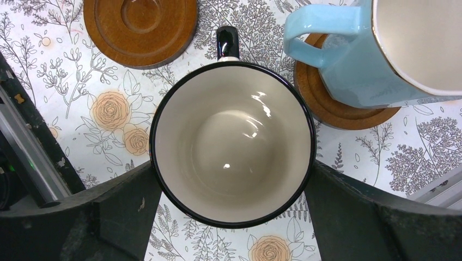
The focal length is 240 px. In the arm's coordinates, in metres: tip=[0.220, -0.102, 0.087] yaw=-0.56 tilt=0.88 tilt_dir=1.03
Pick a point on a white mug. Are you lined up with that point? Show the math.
White mug: pixel (233, 137)
Going straight down, the gripper lands at: (232, 162)
Gap right in the image ≈ 0.002 m
Gap up in the image ≈ 0.016 m
Image right, in the arm's axes = (cos(yaw), sin(yaw)) = (cos(-0.56), sin(-0.56)) = (0.847, -0.531)
Image up, in the arm's axes = (-sin(yaw), cos(yaw)) = (0.531, 0.847)
Move = gap right * image right + gap up * image up = 0.002 * (0.847, -0.531) + 0.016 * (0.531, 0.847) = (0.010, 0.012) m
Goal = tip + move = (0.220, -0.102) + (0.010, 0.012) = (0.230, -0.090) m
Length of the move = sqrt(0.010^2 + 0.012^2) = 0.016 m
Lined up (within 0.02 m)? 0.016 < 0.02, so yes
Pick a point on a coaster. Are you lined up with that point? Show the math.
Coaster: pixel (345, 117)
Going straight down, the gripper lands at: (232, 162)
Gap right in the image ≈ 0.104 m
Gap up in the image ≈ 0.033 m
Image right, in the arm's axes = (cos(yaw), sin(yaw)) = (cos(-0.56), sin(-0.56)) = (0.847, -0.531)
Image up, in the arm's axes = (-sin(yaw), cos(yaw)) = (0.531, 0.847)
Move = gap right * image right + gap up * image up = 0.104 * (0.847, -0.531) + 0.033 * (0.531, 0.847) = (0.106, -0.027) m
Goal = tip + move = (0.220, -0.102) + (0.106, -0.027) = (0.326, -0.129) m
Length of the move = sqrt(0.106^2 + (-0.027)^2) = 0.109 m
Lined up (within 0.02 m)? 0.109 >= 0.02, so no
